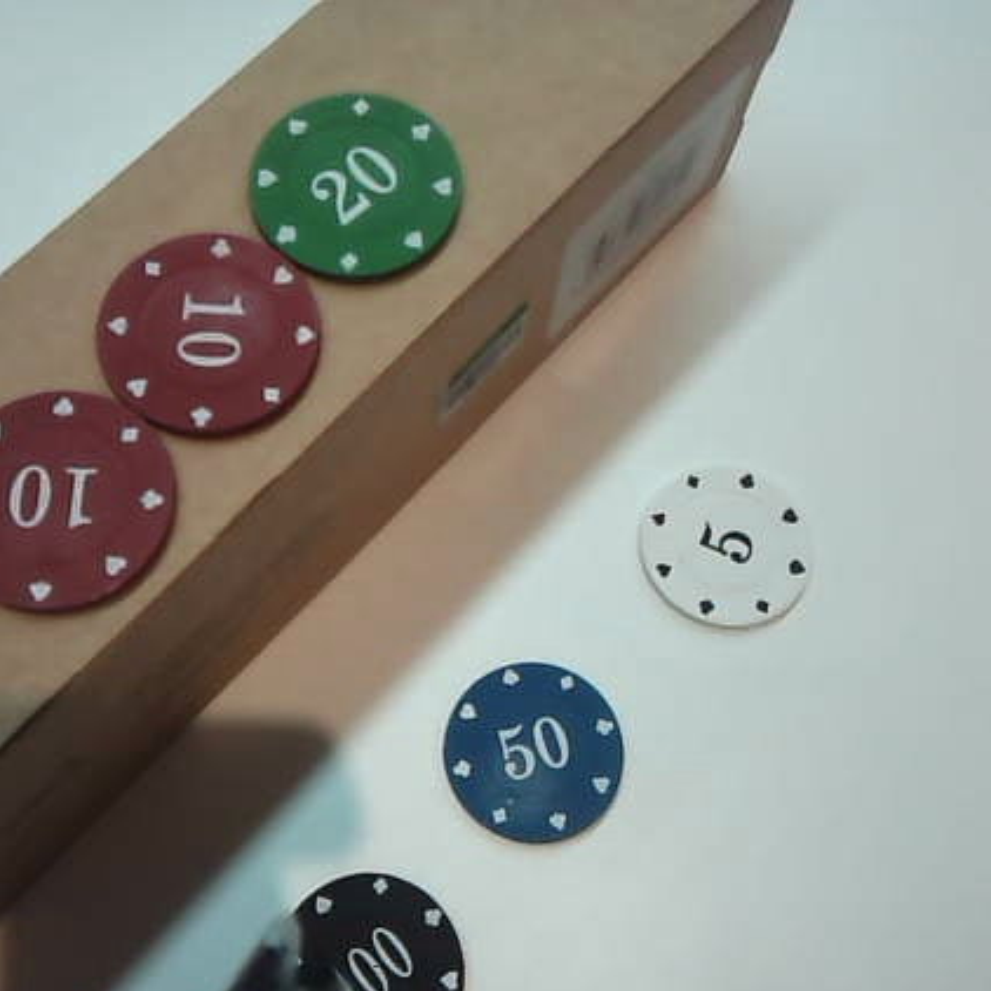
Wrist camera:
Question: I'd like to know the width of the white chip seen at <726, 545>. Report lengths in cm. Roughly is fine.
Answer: About 4 cm

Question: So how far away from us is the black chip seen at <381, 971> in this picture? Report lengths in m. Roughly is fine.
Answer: About 0.22 m

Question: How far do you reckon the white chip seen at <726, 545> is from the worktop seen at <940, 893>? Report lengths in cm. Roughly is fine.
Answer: About 8 cm

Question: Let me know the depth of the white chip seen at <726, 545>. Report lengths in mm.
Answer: About 243 mm

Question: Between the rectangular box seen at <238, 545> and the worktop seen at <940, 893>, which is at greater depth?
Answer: The worktop

